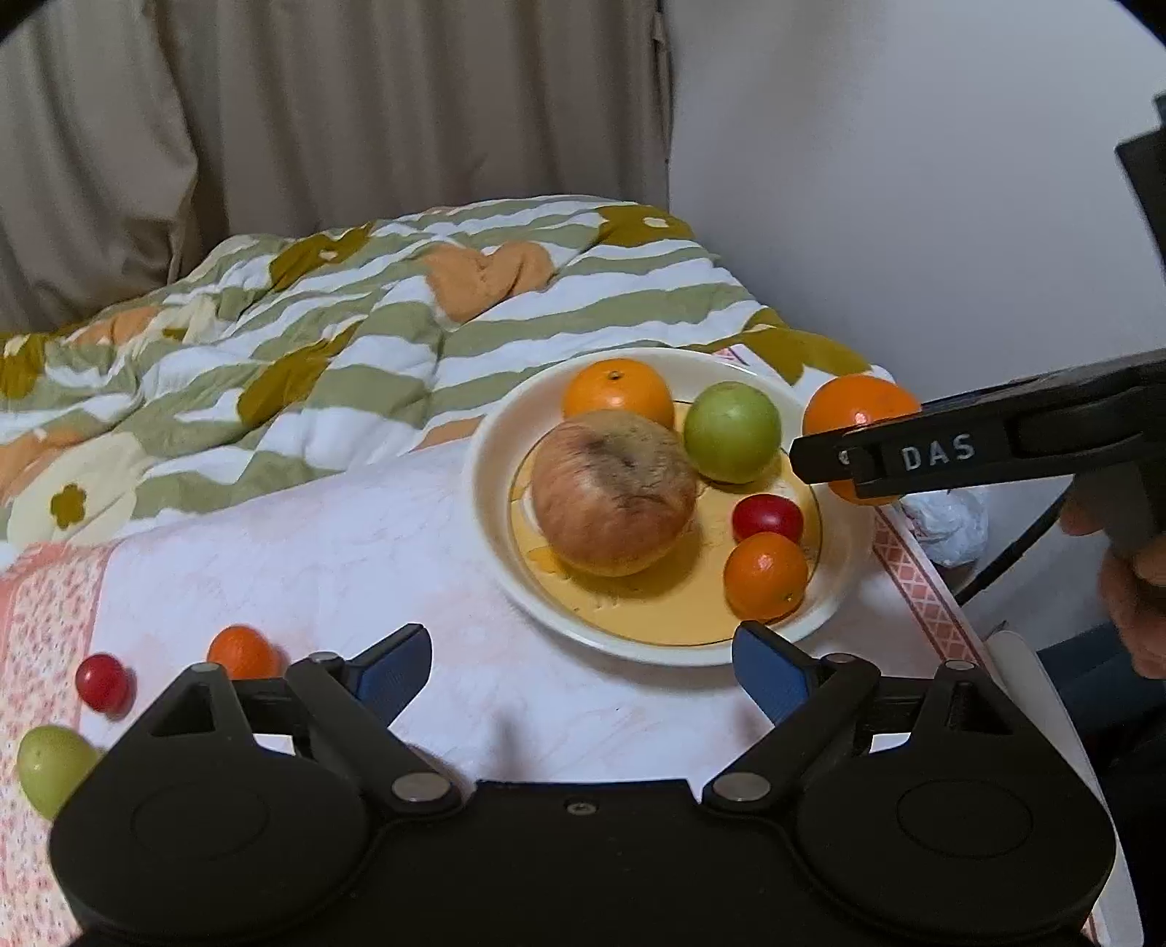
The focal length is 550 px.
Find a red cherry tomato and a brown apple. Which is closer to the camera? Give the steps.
Red cherry tomato: pixel (767, 516), depth: about 24.0 cm
Brown apple: pixel (613, 492), depth: about 20.4 cm
Compare the depths: 20.4 < 24.0
Closer: brown apple
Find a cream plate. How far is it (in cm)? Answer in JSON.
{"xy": [489, 511], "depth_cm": 25.1}
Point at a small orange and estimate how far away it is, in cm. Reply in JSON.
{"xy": [766, 576], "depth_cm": 21.3}
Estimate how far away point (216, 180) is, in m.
0.86
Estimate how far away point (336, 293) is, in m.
0.80
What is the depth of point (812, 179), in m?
0.73
